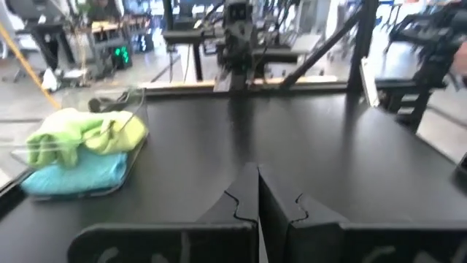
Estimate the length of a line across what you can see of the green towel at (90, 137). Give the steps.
Real size: about 20.4 cm
Edges: (28, 137), (143, 137)
Size in the image = 143 - 28 = 115 px
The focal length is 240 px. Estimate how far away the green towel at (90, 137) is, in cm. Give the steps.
Depth = focal length * real size / size in the image = 240 * 20.4 / 115 = 42.6 cm
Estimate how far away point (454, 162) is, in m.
0.420
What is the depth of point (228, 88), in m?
0.768
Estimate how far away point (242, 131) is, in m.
0.562
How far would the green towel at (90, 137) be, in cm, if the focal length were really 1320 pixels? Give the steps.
Depth = focal length * real size / size in the image = 1320 * 20.4 / 115 = 234.2 cm
